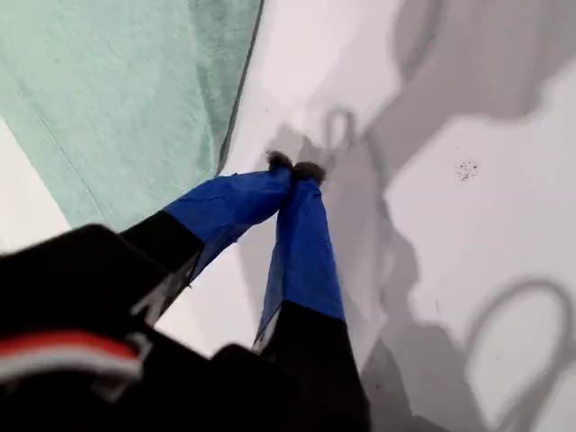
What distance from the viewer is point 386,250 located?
16.3 cm

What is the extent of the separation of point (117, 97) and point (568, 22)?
0.655 feet

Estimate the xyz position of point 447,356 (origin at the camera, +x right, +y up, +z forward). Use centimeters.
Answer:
(5.8, -5.0, 15.8)

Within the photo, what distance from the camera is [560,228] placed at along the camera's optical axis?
13.4cm

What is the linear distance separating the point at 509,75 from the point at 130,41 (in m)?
0.173

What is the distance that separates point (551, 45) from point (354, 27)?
61 millimetres

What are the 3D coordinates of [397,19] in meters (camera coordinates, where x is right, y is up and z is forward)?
(0.037, 0.065, 0.147)

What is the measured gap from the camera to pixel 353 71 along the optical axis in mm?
158

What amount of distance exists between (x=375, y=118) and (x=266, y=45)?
5.4 cm

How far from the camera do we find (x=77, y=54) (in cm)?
24.4

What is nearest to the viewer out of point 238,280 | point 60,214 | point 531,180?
point 531,180

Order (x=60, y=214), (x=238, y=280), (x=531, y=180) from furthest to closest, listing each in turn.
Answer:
(x=60, y=214) → (x=238, y=280) → (x=531, y=180)

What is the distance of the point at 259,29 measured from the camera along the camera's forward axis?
0.176 m

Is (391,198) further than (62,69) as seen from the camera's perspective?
No

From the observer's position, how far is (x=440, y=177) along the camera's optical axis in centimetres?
14.9

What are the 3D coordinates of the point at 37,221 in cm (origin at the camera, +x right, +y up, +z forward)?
(-17.5, -0.4, 31.4)

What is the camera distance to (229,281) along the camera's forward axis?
0.210 m

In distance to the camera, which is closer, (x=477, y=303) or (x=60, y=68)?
(x=477, y=303)

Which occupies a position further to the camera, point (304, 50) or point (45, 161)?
point (45, 161)

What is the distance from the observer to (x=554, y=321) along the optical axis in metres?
0.139

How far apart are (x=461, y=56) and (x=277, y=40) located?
69 mm

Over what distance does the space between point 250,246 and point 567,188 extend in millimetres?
122

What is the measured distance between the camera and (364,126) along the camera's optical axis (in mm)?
159
